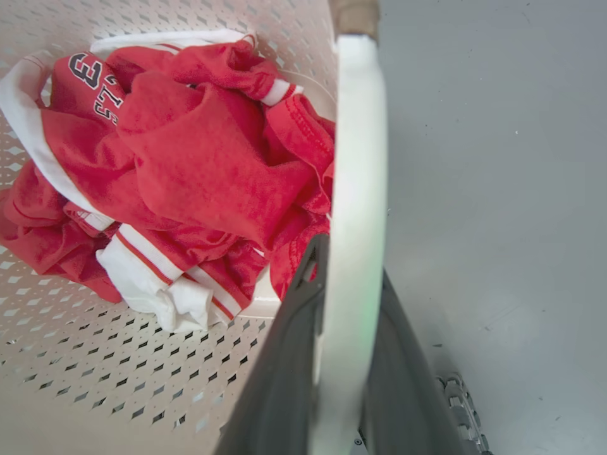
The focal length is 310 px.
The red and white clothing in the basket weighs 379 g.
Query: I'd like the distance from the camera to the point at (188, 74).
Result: 0.173 metres.
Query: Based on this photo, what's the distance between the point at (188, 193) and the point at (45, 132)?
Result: 0.090 metres.
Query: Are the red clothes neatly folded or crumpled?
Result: Crumpled
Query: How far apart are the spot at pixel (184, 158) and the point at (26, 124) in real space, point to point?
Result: 0.098 metres.
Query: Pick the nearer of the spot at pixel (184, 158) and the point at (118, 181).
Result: The spot at pixel (184, 158).
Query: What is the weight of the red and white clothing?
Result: 379 g
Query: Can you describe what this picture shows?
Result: A close view from above shows a pale perforated basket with crumpled red and white clothing inside, next to a plain grey surface, with dark gripper fingers at the basket's rim.
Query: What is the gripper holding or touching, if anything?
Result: Possibly the basket's pale rim
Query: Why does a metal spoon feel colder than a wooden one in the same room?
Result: Metal conducts heat away from your hand faster than wood does.
